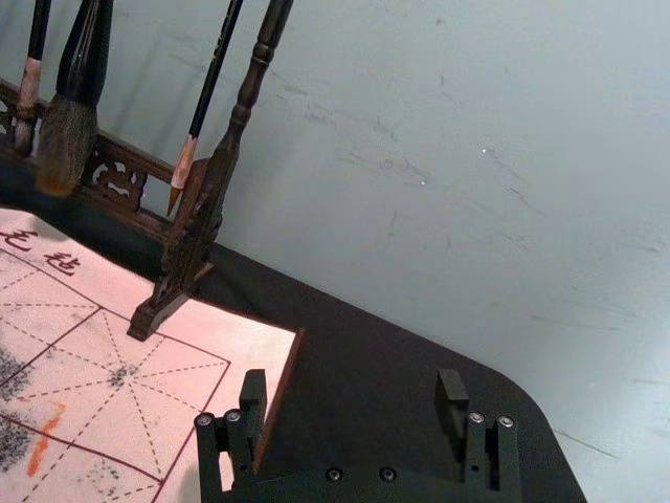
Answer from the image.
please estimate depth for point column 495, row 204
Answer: Somewhere near 41cm.
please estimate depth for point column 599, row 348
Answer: Somewhere near 45cm.
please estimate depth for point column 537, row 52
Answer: Somewhere near 36cm.
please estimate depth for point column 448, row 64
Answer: Somewhere near 37cm.
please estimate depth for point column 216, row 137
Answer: Somewhere near 41cm.
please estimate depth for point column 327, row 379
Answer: Somewhere near 33cm.
